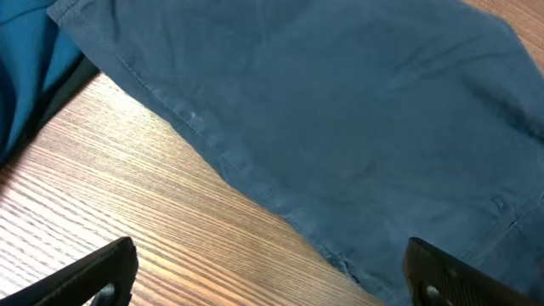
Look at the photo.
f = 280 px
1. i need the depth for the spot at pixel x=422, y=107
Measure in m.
0.254 metres
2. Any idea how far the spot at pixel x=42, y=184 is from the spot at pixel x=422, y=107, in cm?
33.6 centimetres
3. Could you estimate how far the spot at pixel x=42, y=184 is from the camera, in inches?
8.8 inches
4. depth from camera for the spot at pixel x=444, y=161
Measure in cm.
25.2 centimetres
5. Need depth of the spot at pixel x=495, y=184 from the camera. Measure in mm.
252 millimetres
